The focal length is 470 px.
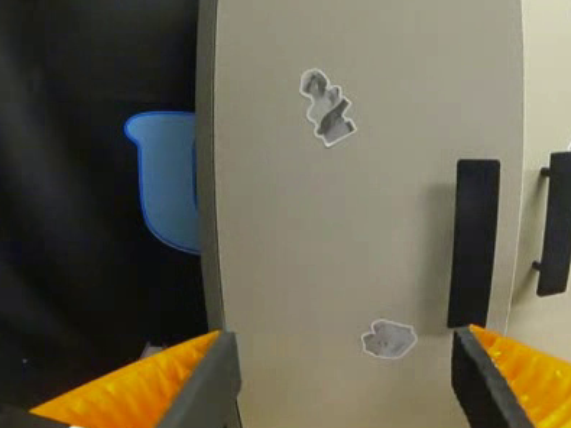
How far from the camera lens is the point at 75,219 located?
882 millimetres

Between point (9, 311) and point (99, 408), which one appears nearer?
point (99, 408)

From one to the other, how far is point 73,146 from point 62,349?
505 millimetres

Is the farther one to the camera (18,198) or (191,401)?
(18,198)

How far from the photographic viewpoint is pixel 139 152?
866mm

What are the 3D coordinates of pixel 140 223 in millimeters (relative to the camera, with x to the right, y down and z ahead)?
(-293, 31, 910)

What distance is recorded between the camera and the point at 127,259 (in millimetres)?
925

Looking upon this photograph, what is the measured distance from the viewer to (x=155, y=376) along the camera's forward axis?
127 millimetres

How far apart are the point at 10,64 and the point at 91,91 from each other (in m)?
0.199

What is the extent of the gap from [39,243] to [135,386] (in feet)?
2.876

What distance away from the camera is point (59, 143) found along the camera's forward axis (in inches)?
33.62

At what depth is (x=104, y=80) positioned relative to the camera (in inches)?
33.05

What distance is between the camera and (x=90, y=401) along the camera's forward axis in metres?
0.109

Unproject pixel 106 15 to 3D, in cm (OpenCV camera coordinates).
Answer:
(-38.0, -43.2, 80.8)

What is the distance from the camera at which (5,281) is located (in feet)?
2.752

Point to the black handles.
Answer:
(474, 242)

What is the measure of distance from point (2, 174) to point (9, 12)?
0.379 metres
